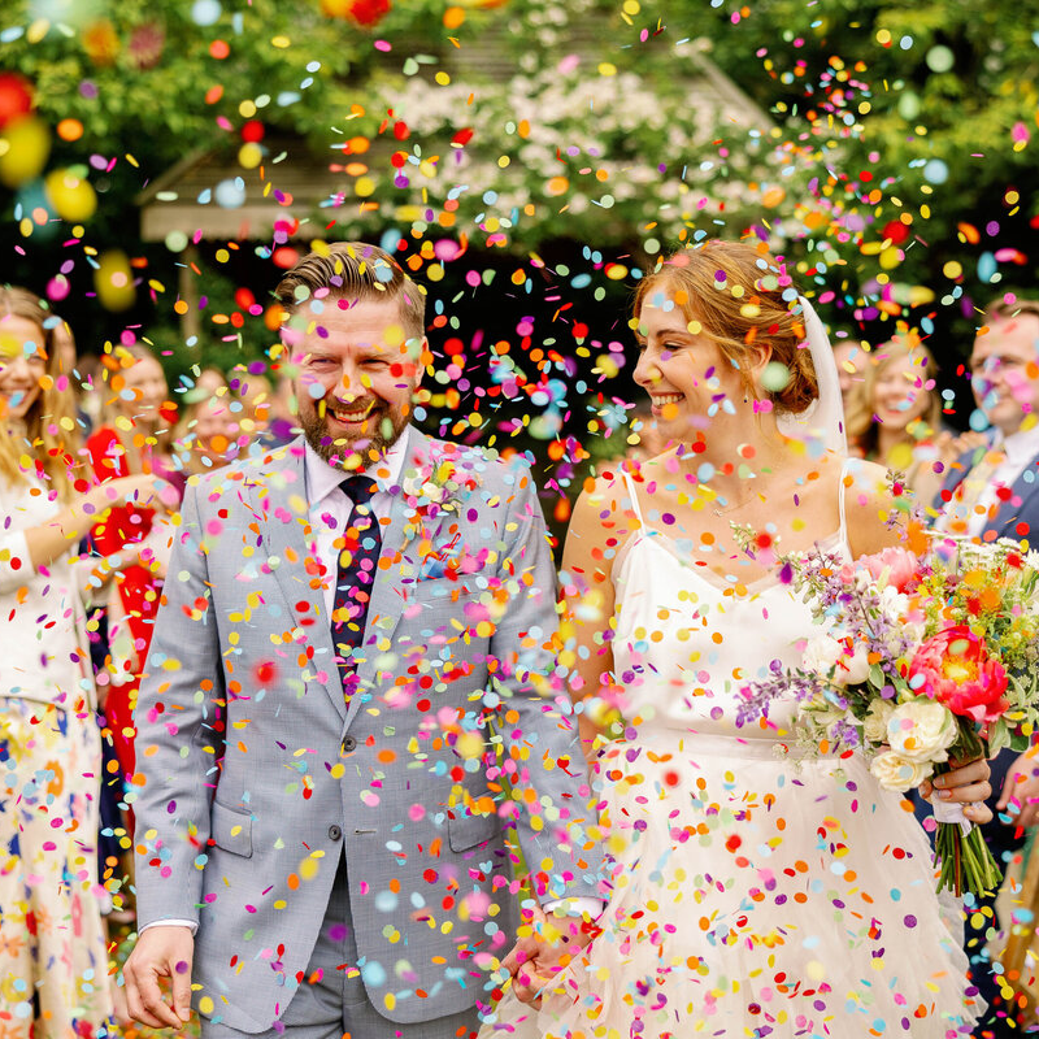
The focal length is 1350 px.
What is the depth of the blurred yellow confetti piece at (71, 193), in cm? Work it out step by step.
Opposite edges: (59, 169), (82, 221)
True size ≈ 12.2 cm
Size in the image = √((82 - 59)² + (221 - 169)²) = 57 px
Depth = focal length · true size / size in the image = 1350 · 12.2 / 57 = 288.9 cm
